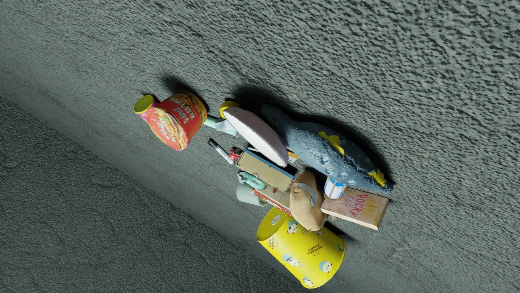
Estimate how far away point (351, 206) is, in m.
0.959
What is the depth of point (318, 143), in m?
0.753
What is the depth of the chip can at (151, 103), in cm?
120.2
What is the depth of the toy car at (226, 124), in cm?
97.5
